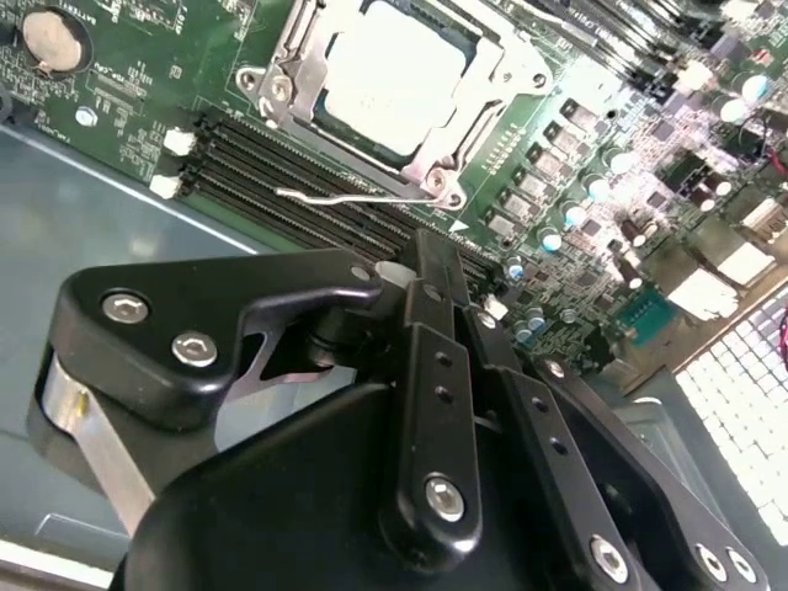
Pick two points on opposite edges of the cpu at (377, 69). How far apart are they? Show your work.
Physical size ≈ 4.9 cm
Endpoints: (335, 41), (448, 116)
Apparent size = √((448 − 335)² + (116 − 41)²) = 136 px
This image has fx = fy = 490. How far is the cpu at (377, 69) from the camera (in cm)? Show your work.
Depth = focal length × physical size ÷ apparent size = 490 × 4.9 ÷ 136 = 17.7 cm
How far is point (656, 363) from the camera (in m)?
0.220
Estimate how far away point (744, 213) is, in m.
0.193
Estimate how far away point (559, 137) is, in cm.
18.5
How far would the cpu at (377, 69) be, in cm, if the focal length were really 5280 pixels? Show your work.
Depth = focal length × physical size ÷ apparent size = 5280 × 4.9 ÷ 136 = 190.2 cm
